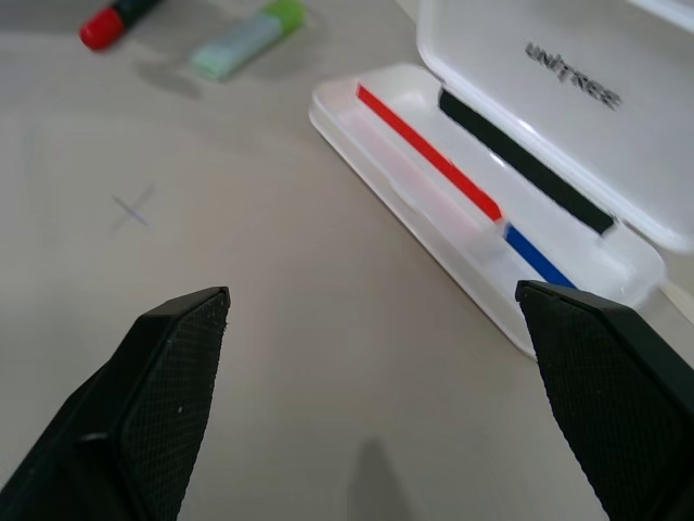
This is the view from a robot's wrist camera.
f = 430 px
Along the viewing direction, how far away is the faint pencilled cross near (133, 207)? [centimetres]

20.2 centimetres

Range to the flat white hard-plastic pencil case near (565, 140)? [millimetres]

253 millimetres

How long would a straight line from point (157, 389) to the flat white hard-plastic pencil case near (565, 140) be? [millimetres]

264 millimetres

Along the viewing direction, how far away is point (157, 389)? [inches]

2.5 inches

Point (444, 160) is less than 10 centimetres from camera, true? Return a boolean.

false

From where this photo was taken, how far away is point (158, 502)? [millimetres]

65 millimetres

